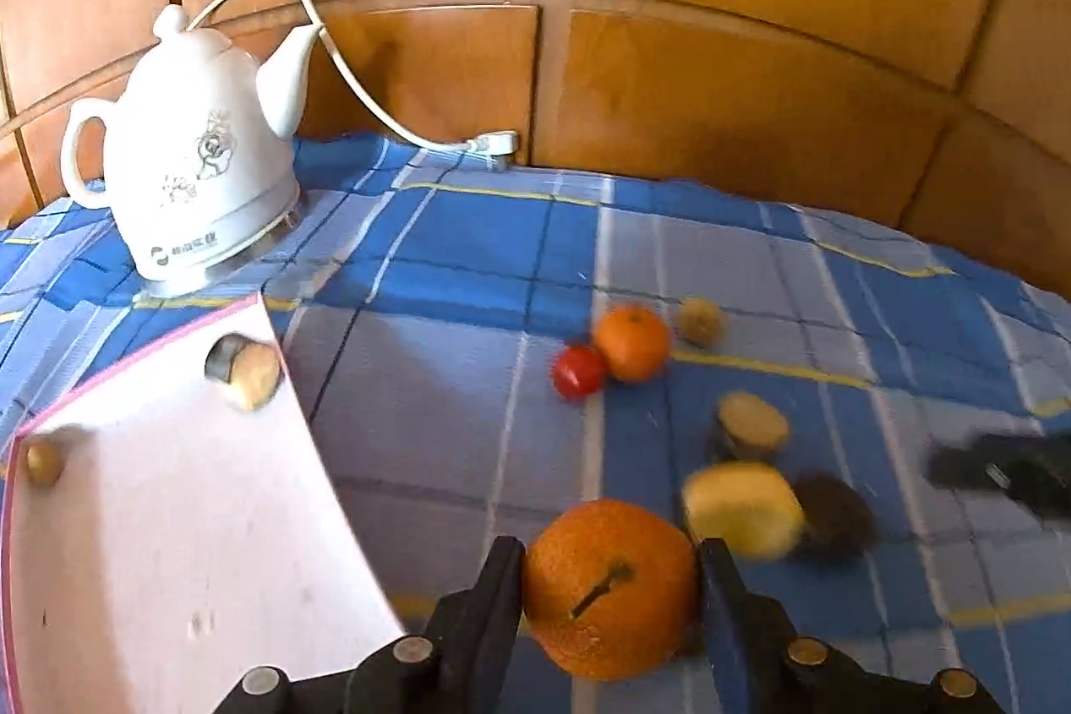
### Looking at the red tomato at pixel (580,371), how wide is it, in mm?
That'd be about 27 millimeters.

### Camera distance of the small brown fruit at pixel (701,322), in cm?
28.2 centimeters from the camera.

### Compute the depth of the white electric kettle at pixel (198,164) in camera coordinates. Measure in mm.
Estimated at 216 millimeters.

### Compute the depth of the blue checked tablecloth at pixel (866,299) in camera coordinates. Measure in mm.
About 358 millimeters from the camera.

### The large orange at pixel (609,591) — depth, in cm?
Roughly 9.5 centimeters.

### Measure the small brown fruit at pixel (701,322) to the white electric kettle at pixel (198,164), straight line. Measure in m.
About 0.326 meters.

